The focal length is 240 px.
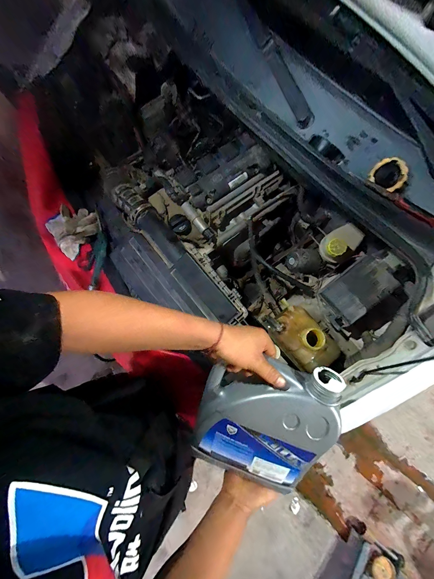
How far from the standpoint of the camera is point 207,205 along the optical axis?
2.340ft

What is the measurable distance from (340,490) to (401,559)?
1.208 feet

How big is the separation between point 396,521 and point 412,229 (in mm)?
1575

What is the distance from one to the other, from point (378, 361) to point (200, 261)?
0.47 meters

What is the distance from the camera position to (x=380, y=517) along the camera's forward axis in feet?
4.00

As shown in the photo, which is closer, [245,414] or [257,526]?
[245,414]

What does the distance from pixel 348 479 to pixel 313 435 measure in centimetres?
131.3

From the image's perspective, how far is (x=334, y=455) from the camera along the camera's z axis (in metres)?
1.28

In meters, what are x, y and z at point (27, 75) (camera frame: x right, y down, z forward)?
(-0.588, -0.665, 0.735)

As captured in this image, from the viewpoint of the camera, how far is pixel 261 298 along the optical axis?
0.95 meters

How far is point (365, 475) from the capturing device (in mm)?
1278

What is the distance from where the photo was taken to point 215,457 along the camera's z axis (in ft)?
1.48

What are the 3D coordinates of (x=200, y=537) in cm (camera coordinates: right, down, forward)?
(-2.7, 40.6, 38.8)

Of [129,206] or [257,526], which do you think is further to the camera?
[257,526]

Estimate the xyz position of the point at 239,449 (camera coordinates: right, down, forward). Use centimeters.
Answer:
(4.0, 28.9, 42.8)

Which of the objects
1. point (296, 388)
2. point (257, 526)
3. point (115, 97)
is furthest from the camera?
point (257, 526)

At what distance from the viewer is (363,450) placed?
51.91 inches

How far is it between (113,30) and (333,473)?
2.17m

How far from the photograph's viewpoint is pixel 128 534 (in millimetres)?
276

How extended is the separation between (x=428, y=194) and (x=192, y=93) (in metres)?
0.86

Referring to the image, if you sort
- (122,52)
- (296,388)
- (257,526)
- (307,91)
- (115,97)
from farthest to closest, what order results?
(257,526)
(122,52)
(115,97)
(307,91)
(296,388)

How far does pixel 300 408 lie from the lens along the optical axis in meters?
0.37

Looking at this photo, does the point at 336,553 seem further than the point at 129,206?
Yes
